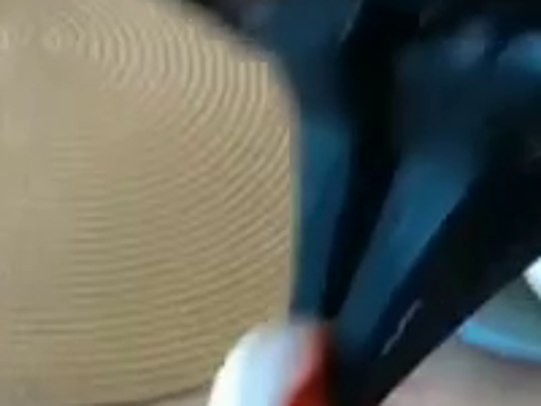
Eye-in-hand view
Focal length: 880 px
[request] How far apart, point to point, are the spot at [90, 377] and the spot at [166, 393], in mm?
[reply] 26 millimetres
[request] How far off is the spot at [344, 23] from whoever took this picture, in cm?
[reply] 16.9 centimetres
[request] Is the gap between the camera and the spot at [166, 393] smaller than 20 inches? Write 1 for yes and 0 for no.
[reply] 1
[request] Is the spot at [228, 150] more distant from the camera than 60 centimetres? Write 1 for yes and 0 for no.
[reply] 0
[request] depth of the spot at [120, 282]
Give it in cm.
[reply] 35.5 centimetres
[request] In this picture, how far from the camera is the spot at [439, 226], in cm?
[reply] 15.5 centimetres
